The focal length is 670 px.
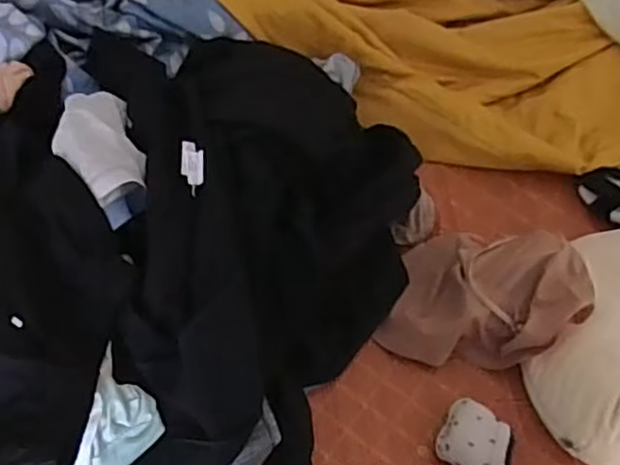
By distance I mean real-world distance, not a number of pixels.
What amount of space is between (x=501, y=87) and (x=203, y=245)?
0.538 metres

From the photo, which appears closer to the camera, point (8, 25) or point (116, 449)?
point (116, 449)

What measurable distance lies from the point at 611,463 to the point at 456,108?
0.486 m

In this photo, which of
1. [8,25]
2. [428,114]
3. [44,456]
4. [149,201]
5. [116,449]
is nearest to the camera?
[44,456]

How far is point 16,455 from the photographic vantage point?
0.556 m

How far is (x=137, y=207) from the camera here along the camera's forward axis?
71.2 cm

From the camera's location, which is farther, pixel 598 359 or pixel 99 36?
pixel 99 36

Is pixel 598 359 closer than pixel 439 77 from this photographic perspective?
Yes

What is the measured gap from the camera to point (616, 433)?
0.741 meters

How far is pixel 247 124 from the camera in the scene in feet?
2.465

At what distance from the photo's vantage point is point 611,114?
1025 mm

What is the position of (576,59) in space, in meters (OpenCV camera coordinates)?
(0.367, -0.236, 1.041)

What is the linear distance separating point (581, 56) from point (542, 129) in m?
0.117

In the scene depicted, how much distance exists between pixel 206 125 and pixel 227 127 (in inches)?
0.92

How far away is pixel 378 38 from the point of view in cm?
95.8

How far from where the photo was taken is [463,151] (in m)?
0.974

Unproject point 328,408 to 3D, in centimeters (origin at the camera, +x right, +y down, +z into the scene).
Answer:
(2.1, 21.4, 79.6)

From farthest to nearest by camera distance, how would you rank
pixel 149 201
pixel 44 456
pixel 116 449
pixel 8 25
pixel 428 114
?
1. pixel 428 114
2. pixel 8 25
3. pixel 149 201
4. pixel 116 449
5. pixel 44 456

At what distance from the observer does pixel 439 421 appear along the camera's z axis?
0.803m

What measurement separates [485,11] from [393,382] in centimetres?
57.2

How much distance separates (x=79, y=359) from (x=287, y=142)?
0.320 m

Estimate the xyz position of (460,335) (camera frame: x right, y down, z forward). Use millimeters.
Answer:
(173, 123, 800)

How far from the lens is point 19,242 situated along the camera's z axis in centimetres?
65.2
